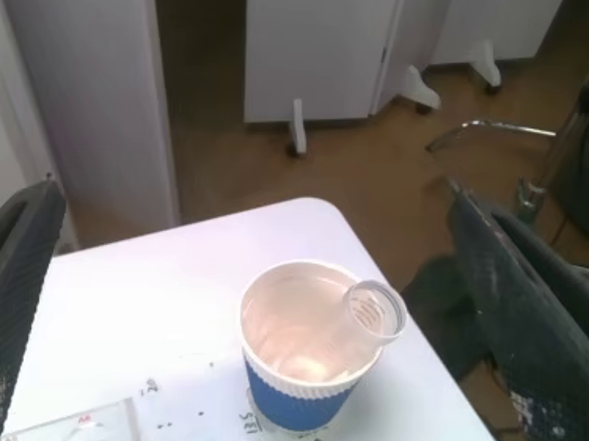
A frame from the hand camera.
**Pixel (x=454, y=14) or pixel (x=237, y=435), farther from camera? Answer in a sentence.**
Pixel (x=454, y=14) is more distant.

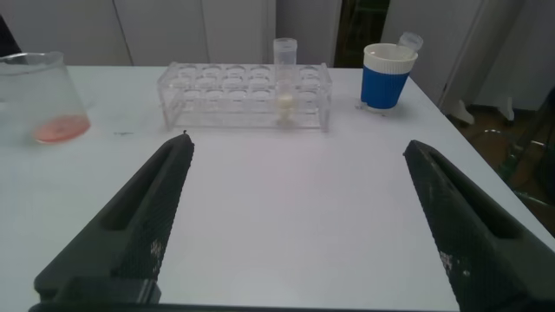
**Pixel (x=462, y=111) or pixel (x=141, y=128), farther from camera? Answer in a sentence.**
Pixel (x=462, y=111) is more distant.

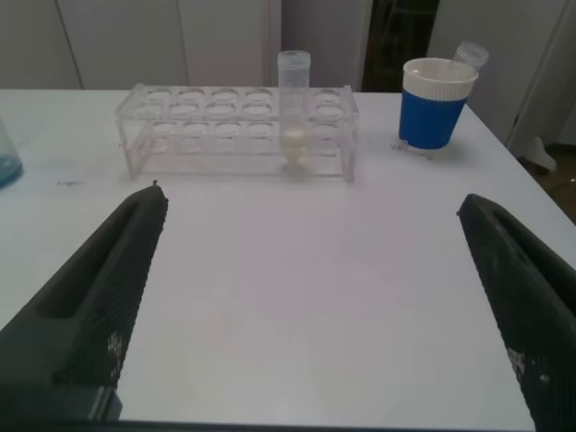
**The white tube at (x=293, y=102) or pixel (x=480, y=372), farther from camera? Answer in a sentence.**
The white tube at (x=293, y=102) is more distant.

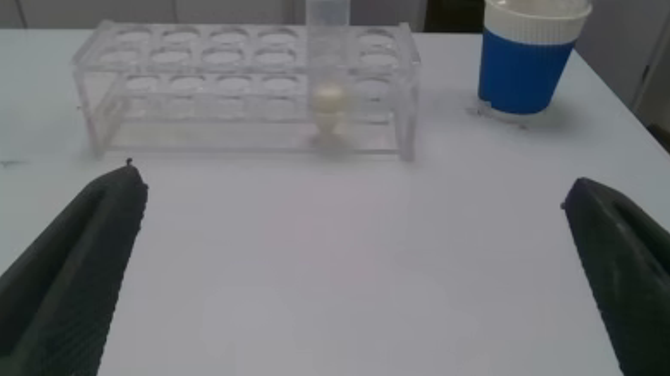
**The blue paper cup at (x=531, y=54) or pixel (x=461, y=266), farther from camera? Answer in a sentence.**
The blue paper cup at (x=531, y=54) is more distant.

